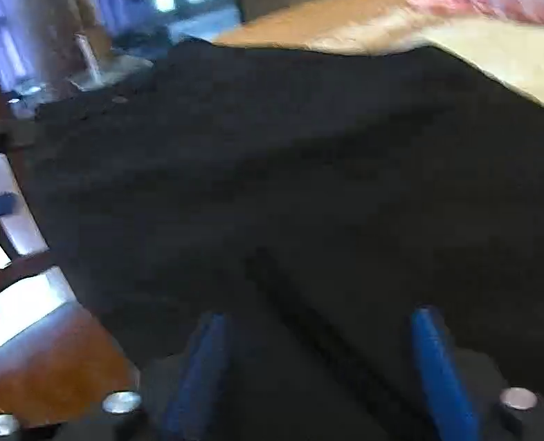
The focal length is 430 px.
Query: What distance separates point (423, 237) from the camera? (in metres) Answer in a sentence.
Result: The camera is 0.159 m from point (423, 237).
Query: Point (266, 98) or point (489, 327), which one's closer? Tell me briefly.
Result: Closer: point (489, 327)
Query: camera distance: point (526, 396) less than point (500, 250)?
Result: Yes.
